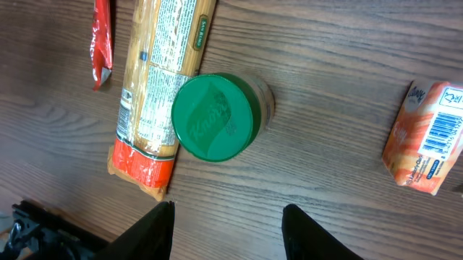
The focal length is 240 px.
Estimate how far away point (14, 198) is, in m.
0.455
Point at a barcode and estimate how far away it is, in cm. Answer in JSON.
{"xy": [124, 108], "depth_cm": 26.5}
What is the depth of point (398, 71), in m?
0.192
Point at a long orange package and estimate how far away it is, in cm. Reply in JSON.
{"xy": [423, 148], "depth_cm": 15.3}
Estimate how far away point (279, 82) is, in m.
0.228
